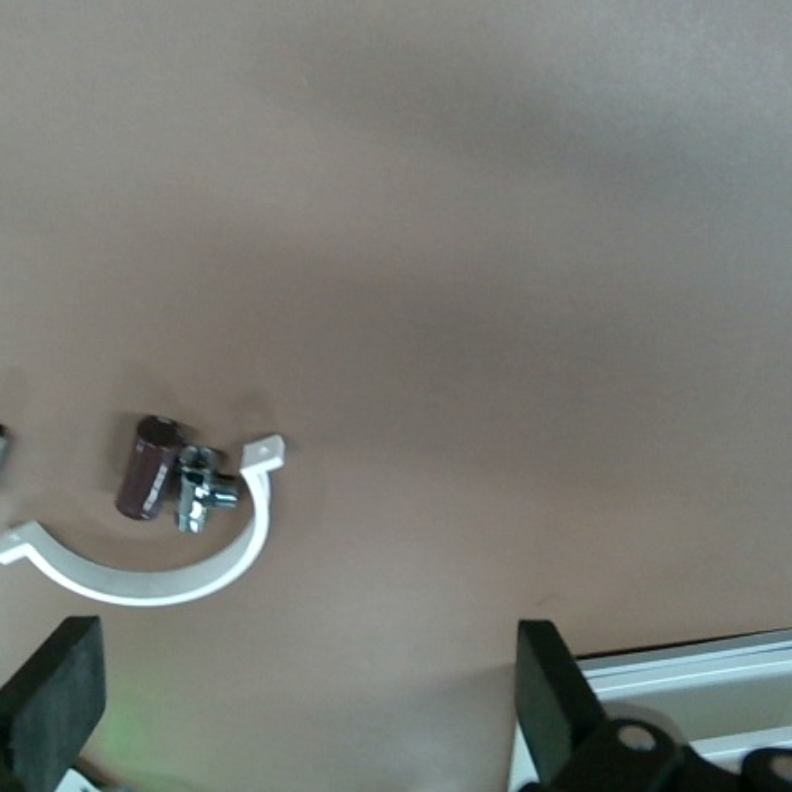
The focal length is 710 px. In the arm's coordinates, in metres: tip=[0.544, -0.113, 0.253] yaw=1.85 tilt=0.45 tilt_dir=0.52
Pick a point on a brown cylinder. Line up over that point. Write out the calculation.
Brown cylinder: pixel (147, 464)
Going straight down, the gripper lands at: (277, 271)
Error right in the picture ≈ -0.086 m
Error up in the picture ≈ -0.107 m
Picture right, in the arm's axes = (cos(yaw), sin(yaw)) = (cos(1.85), sin(1.85)) = (-0.276, 0.961)
Picture up, in the arm's axes = (-sin(yaw), cos(yaw)) = (-0.961, -0.276)
Move = error right × picture right + error up × picture up = -0.086 × (-0.276, 0.961) + (-0.107) × (-0.961, -0.276) = (0.127, -0.053) m
Goal = tip + move = (0.544, -0.113) + (0.127, -0.053) = (0.671, -0.166) m
Distance to move = √(0.127² + (-0.053)²) = 0.138 m
Already lined up (within 0.02 m)? 0.138 ≥ 0.02, so no
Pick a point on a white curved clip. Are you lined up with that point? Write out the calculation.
White curved clip: pixel (158, 575)
Going straight down, the gripper lands at: (277, 271)
Error right in the picture ≈ -0.101 m
Error up in the picture ≈ -0.221 m
Picture right, in the arm's axes = (cos(yaw), sin(yaw)) = (cos(1.85), sin(1.85)) = (-0.276, 0.961)
Picture up, in the arm's axes = (-sin(yaw), cos(yaw)) = (-0.961, -0.276)
Move = error right × picture right + error up × picture up = -0.101 × (-0.276, 0.961) + (-0.221) × (-0.961, -0.276) = (0.240, -0.036) m
Goal = tip + move = (0.544, -0.113) + (0.240, -0.036) = (0.784, -0.149) m
Distance to move = √(0.240² + (-0.036)²) = 0.243 m
Lined up (within 0.02 m)? 0.243 ≥ 0.02, so no
